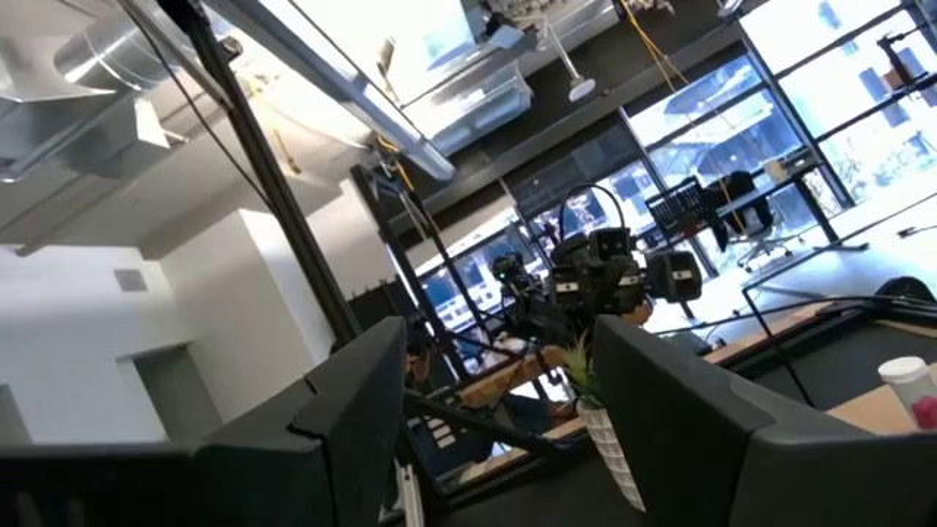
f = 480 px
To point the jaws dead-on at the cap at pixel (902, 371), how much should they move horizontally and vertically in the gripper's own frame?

Needs 31.3 centimeters right and 14.1 centimeters down to point at the cap at pixel (902, 371).

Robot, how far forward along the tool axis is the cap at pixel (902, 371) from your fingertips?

20.5 centimeters.

